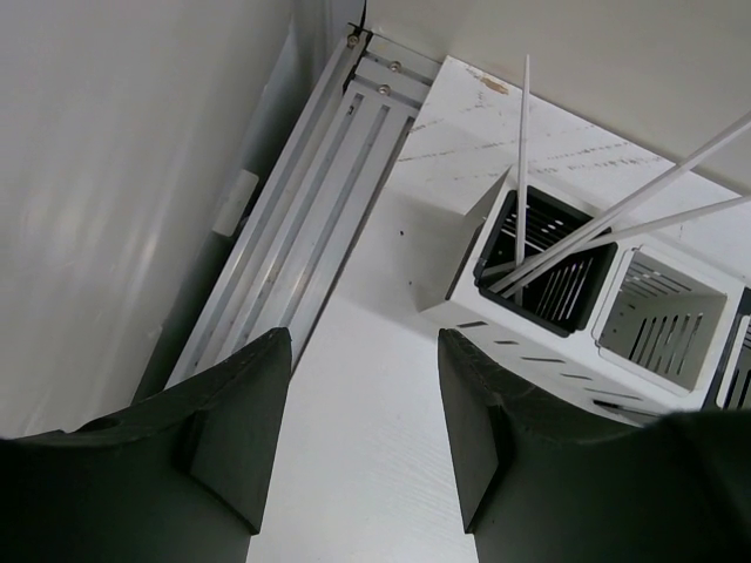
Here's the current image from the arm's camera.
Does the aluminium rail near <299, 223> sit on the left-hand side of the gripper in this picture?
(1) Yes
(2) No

1

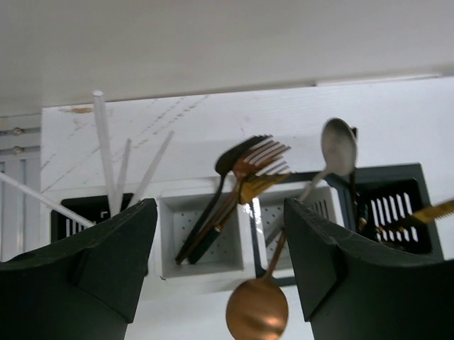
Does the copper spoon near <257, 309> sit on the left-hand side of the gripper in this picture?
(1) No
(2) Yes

1

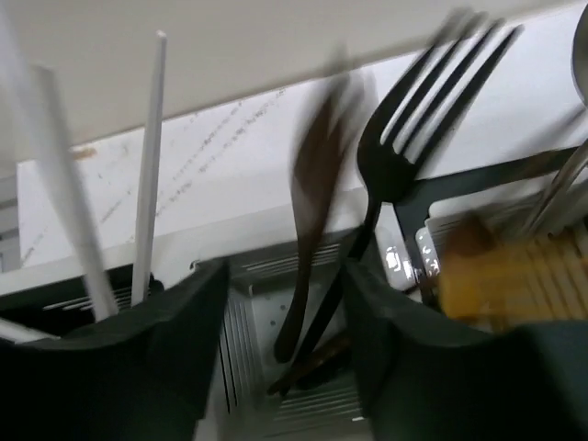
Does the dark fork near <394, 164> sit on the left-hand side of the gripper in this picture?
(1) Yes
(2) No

2

